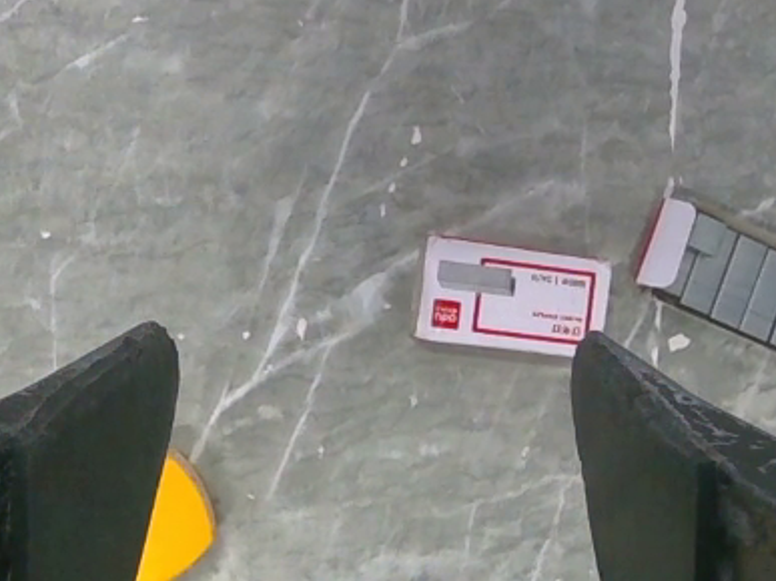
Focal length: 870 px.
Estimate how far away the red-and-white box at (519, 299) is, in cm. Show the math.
Real size ≈ 6.8 cm
Edge pixels: (422, 287), (607, 310)
Size in the image = √((607 - 422)² + (310 - 287)²) = 186 px
Distance from the camera = focal length · real size / size in the image = 870 · 6.8 / 186 = 31.8 cm
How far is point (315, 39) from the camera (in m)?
0.322
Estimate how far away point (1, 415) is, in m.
0.101
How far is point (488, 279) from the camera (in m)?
0.311
